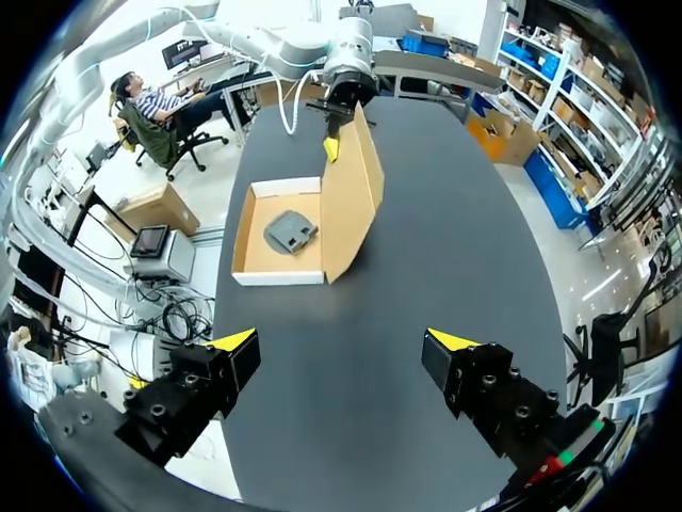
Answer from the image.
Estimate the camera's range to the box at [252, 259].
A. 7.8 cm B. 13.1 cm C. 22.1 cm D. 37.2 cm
D
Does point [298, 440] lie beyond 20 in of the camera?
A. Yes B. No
B
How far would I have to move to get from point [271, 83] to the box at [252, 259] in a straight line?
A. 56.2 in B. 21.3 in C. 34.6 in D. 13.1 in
A
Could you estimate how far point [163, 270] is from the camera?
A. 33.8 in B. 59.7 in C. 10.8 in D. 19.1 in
A
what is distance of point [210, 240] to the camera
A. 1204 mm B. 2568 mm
A
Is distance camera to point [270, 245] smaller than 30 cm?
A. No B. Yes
A
